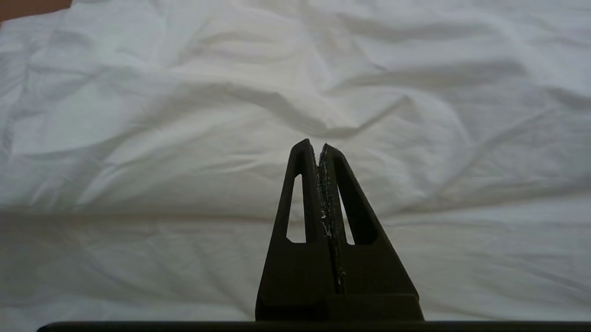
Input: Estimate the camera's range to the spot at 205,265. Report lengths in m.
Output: About 0.405 m from the camera.
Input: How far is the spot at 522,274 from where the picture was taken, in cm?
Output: That's 38.6 cm.
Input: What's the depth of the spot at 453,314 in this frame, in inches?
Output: About 16.9 in from the camera.
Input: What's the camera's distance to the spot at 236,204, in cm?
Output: It's 36.1 cm away.
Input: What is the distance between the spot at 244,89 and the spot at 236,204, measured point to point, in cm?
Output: I get 14.4 cm.
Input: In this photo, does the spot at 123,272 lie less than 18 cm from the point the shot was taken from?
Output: No.
